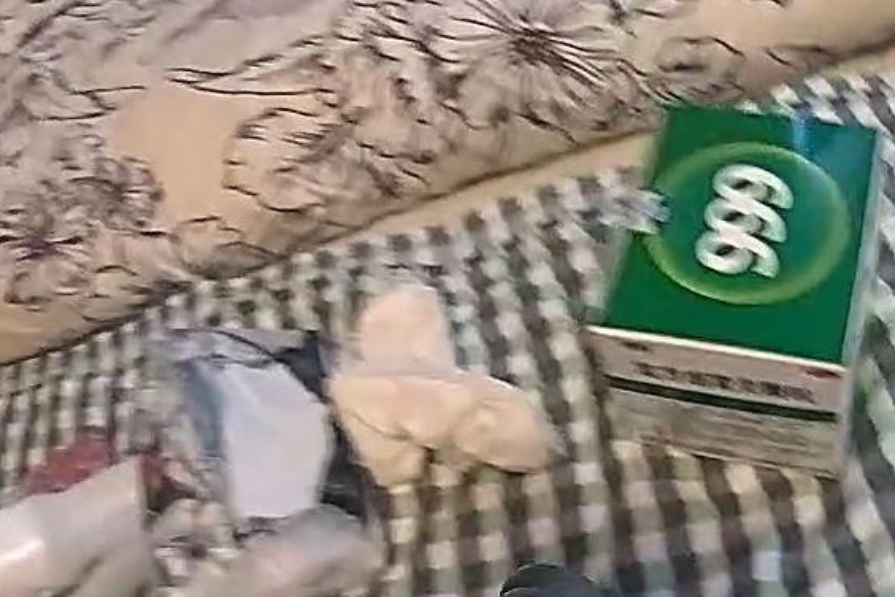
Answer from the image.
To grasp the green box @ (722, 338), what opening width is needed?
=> 7.4 cm.
